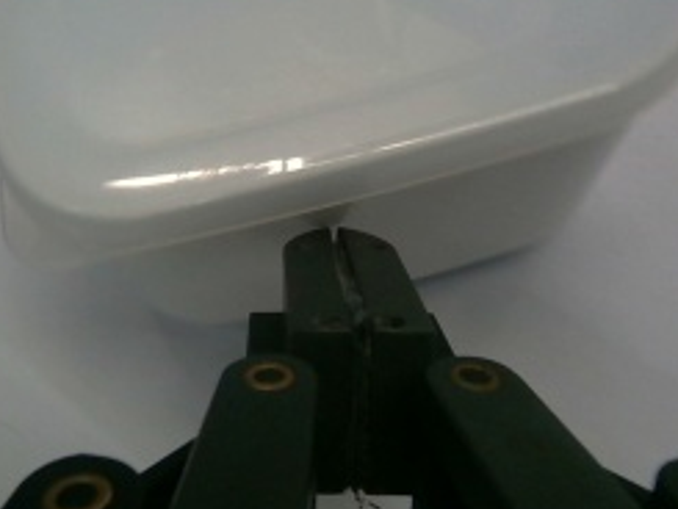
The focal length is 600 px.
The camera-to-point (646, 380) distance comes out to 14.3 cm.
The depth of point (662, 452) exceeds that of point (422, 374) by 5.9 cm.
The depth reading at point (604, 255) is 15.6 cm.
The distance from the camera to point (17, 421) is 14.7 cm.
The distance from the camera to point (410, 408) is 7.9 cm.
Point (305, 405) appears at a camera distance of 6.7 cm.
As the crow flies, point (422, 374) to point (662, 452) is 8.8 cm.
